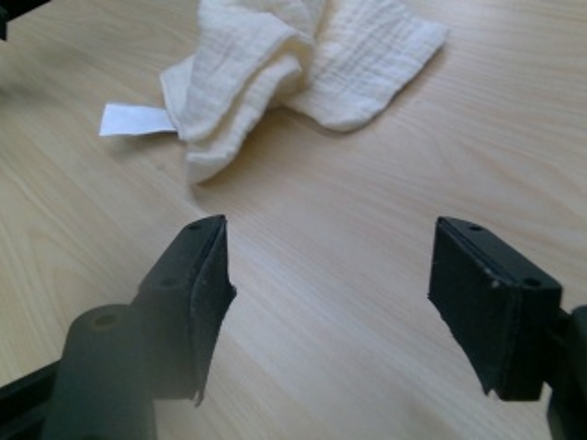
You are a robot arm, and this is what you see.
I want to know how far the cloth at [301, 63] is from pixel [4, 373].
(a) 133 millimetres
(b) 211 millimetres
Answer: (b) 211 millimetres
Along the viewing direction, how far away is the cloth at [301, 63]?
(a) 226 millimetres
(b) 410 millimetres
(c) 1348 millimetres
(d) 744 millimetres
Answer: (a) 226 millimetres
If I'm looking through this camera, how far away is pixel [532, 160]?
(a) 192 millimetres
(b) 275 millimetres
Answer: (a) 192 millimetres
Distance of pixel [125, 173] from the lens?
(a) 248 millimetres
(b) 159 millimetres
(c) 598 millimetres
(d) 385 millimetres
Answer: (a) 248 millimetres
